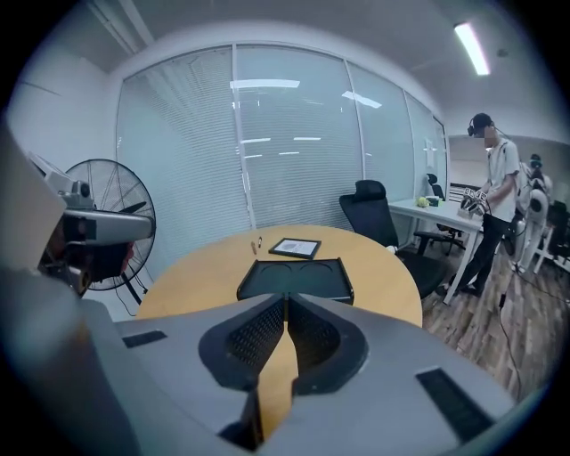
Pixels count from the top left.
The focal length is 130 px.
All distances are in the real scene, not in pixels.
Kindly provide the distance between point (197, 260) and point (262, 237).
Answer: I'd say 373 mm.
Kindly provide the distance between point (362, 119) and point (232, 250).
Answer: I'd say 1588 mm.
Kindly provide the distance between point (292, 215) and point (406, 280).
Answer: I'd say 885 mm.
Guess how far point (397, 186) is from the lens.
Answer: Depth: 1332 mm.
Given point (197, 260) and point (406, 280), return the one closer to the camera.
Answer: Pretty sure it's point (406, 280).
